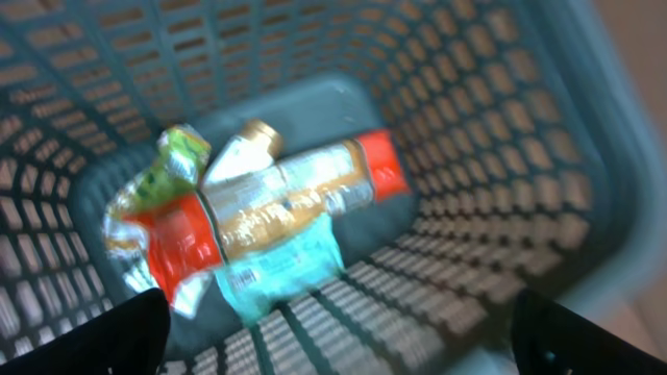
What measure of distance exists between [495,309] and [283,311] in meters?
0.208

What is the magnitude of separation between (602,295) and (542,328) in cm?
14.1

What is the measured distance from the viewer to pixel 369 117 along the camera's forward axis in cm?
44.5

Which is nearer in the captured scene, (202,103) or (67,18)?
(67,18)

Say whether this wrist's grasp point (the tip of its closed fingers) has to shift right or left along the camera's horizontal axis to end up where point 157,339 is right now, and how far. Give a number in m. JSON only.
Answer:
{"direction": "left", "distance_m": 0.047}

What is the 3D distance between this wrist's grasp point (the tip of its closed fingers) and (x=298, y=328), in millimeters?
230

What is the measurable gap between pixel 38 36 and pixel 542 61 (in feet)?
1.013

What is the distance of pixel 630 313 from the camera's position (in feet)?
1.866

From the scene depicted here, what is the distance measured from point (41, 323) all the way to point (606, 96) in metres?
0.406

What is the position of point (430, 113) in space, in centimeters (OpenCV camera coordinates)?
(10.0, -7.9, 35.3)

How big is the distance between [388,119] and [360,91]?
55 millimetres

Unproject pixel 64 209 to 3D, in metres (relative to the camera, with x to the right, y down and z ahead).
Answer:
(-0.262, 0.021, 0.323)

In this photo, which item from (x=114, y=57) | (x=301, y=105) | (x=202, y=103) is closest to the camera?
(x=114, y=57)

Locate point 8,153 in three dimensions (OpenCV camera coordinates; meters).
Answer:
(-0.242, -0.026, 0.248)

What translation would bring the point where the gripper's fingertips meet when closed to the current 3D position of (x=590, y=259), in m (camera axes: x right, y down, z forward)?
(0.159, 0.010, 0.112)

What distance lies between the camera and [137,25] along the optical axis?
0.206 meters

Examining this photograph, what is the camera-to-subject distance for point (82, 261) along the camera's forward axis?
1.054 ft

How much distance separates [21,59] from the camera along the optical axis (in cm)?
19.4

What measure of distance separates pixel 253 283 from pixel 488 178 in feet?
0.840

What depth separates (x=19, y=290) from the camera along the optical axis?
0.237 metres

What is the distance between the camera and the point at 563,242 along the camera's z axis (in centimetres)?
24.5

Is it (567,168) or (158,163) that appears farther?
(158,163)

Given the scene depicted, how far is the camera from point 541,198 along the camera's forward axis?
0.272 metres

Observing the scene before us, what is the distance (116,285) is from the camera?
0.338 meters

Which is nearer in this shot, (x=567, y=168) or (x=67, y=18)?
(x=67, y=18)

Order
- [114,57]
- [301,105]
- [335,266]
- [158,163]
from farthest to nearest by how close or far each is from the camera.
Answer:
[301,105], [335,266], [158,163], [114,57]

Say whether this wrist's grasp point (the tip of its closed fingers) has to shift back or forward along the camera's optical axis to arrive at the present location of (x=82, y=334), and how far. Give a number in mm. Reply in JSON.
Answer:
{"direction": "back", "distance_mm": 28}
